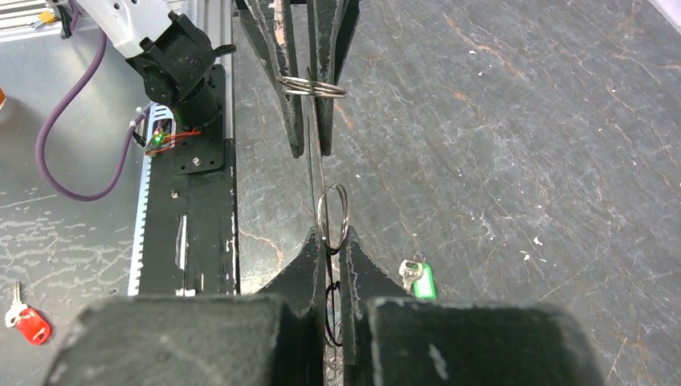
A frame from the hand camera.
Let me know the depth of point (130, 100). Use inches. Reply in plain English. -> Roughly 21.3 inches.
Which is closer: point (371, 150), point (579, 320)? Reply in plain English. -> Point (579, 320) is nearer the lens.
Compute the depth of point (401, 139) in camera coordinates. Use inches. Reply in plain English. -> Its depth is about 18.8 inches.
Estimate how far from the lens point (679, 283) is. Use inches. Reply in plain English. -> It's 14.7 inches away.
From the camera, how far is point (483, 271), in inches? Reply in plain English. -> The depth is 15.4 inches.
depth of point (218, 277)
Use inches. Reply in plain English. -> Depth: 15.9 inches.
